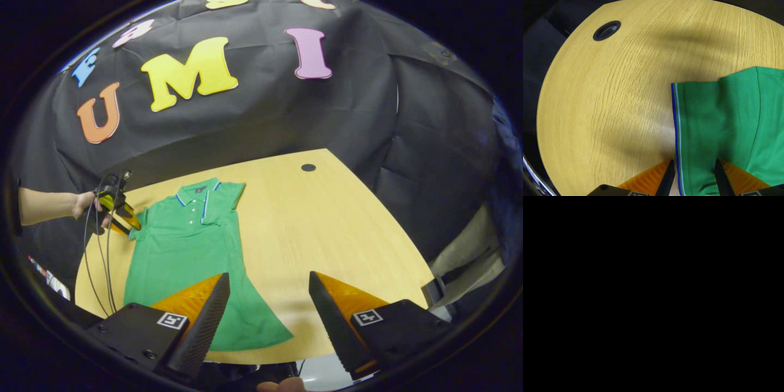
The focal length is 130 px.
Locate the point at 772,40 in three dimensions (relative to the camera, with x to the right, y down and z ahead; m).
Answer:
(0.170, -0.117, 0.116)

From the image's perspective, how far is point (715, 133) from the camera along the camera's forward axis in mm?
114

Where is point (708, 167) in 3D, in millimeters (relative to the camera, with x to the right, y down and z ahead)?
(54, 85, 108)

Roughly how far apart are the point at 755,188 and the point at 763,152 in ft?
0.23

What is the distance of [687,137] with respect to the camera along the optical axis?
12.1 cm

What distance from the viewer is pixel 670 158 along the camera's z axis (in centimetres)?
12.5

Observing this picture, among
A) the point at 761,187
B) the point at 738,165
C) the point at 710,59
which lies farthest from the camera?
the point at 710,59

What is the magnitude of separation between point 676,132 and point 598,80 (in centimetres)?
13.1

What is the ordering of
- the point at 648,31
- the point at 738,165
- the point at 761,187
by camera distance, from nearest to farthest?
1. the point at 761,187
2. the point at 738,165
3. the point at 648,31

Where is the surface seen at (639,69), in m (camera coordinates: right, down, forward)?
(-0.019, -0.039, 0.155)

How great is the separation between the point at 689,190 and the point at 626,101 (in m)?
0.14

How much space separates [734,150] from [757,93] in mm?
81

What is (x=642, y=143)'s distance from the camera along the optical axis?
137 mm

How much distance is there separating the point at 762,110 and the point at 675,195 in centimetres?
16.1

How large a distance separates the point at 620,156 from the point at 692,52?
0.17 meters

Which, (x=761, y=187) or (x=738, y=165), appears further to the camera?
(x=738, y=165)

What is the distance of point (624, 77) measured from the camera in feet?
0.52

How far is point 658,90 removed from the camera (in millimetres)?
143

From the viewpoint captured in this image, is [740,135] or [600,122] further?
[600,122]

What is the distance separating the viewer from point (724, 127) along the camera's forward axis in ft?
0.37

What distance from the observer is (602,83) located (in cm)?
16.7

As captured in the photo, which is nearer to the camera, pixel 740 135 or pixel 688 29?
pixel 740 135

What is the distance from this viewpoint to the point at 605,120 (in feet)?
0.51
